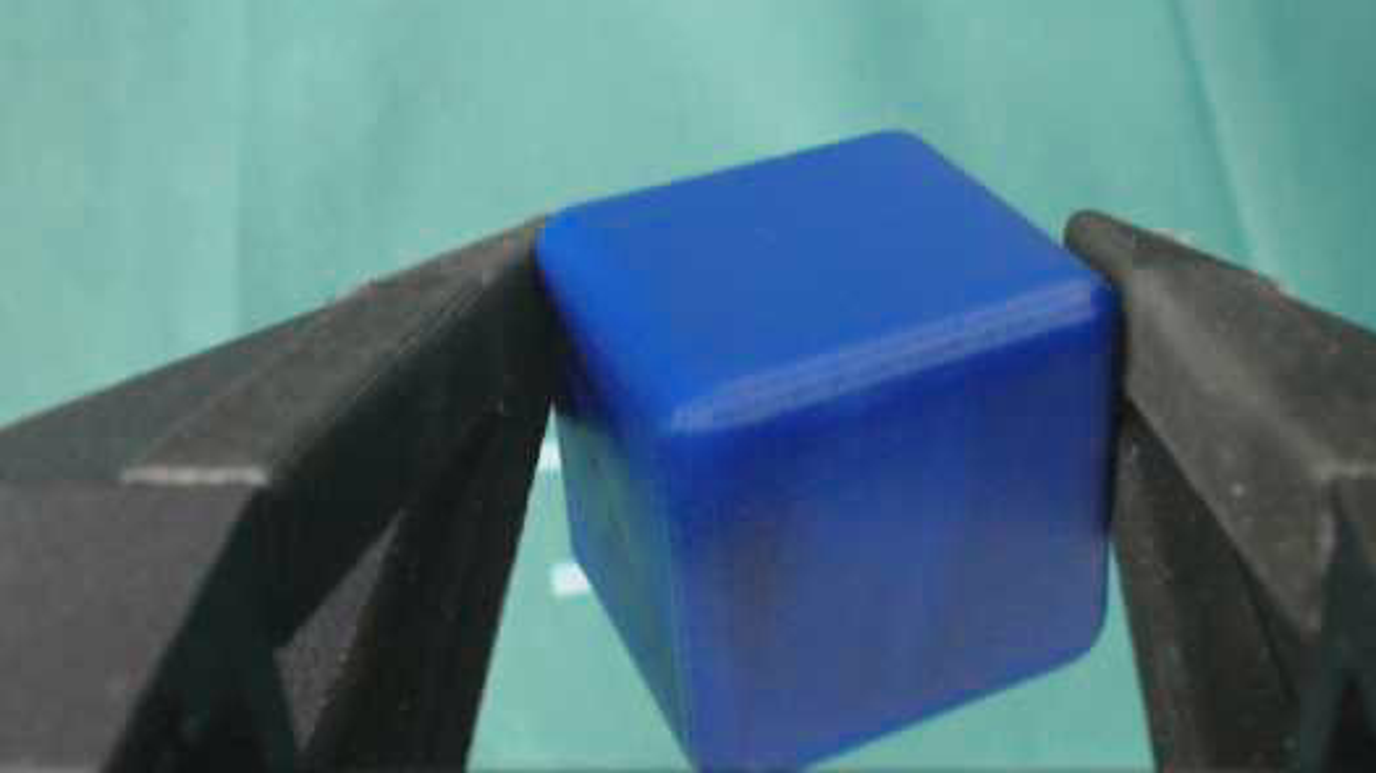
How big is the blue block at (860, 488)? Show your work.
True size: about 4.7 cm
Edges: (781, 160), (916, 720)
Apparent size = sqrt((916 - 781)^2 + (720 - 160)^2) = 576 px
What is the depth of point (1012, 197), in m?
0.408
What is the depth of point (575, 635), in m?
0.366
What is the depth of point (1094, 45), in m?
0.423
